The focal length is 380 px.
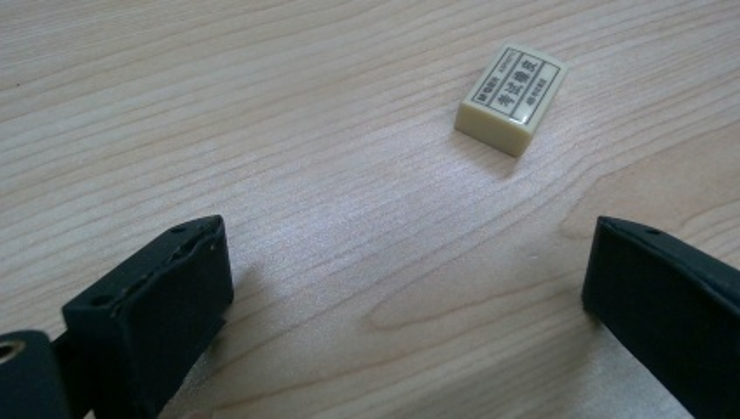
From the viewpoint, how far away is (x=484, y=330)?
9.5 centimetres

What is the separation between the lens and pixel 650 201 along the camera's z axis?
0.112 m

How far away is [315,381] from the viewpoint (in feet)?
0.294

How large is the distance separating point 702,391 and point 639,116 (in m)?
0.095

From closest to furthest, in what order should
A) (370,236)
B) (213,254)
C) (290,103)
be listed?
(213,254) < (370,236) < (290,103)

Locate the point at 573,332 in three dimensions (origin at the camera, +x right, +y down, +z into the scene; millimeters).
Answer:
(52, 31, 95)

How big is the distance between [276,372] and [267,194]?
0.049 m

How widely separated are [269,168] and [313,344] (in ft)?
0.177

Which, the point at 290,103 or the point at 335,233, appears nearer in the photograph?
the point at 335,233

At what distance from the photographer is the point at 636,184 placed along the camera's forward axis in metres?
0.114

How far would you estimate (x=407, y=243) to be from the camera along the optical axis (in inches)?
4.15

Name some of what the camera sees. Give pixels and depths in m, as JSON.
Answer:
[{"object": "eraser", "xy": [510, 98], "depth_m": 0.112}]

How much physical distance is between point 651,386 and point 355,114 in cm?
10.9

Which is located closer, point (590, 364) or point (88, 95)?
point (590, 364)

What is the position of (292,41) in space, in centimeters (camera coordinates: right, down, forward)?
(-2.8, -6.3, 14.1)

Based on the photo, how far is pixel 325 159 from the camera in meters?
0.118

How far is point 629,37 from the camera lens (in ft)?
0.470

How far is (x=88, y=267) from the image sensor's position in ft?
0.334
